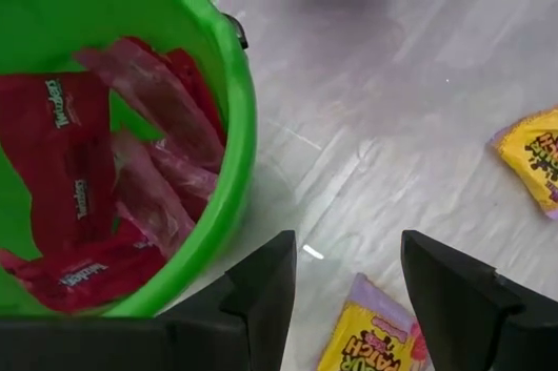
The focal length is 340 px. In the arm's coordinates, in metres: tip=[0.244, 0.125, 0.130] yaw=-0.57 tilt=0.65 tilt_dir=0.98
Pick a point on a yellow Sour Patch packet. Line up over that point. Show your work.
Yellow Sour Patch packet: at (551, 147)
Where the gripper would land: (331, 277)
Gap right in the picture ≈ 0.160 m
Gap up in the picture ≈ 0.091 m
Picture right, in the arm's axes = (cos(yaw), sin(yaw)) = (cos(-0.57), sin(-0.57)) = (0.842, -0.540)
Picture up, in the arm's axes = (-sin(yaw), cos(yaw)) = (0.540, 0.842)
Move = gap right × picture right + gap up × picture up = 0.160 × (0.842, -0.540) + 0.091 × (0.540, 0.842) = (0.184, -0.010) m
Goal = tip + move = (0.244, 0.125) + (0.184, -0.010) = (0.428, 0.115) m
Length of the move = √(0.184² + (-0.010)²) = 0.184 m
Lined up before the move (within 0.02 m)? 0.184 ≥ 0.02, so no
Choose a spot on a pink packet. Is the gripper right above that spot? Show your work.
Pink packet: at (148, 205)
Where the gripper would land: (331, 277)
Gap right in the picture ≈ -0.121 m
Gap up in the picture ≈ 0.045 m
Picture right, in the arm's axes = (cos(yaw), sin(yaw)) = (cos(-0.57), sin(-0.57)) = (0.842, -0.540)
Picture up, in the arm's axes = (-sin(yaw), cos(yaw)) = (0.540, 0.842)
Move = gap right × picture right + gap up × picture up = -0.121 × (0.842, -0.540) + 0.045 × (0.540, 0.842) = (-0.078, 0.103) m
Goal = tip + move = (0.244, 0.125) + (-0.078, 0.103) = (0.166, 0.228) m
Length of the move = √((-0.078)² + 0.103²) = 0.129 m
Lined up (within 0.02 m)? 0.129 ≥ 0.02, so no
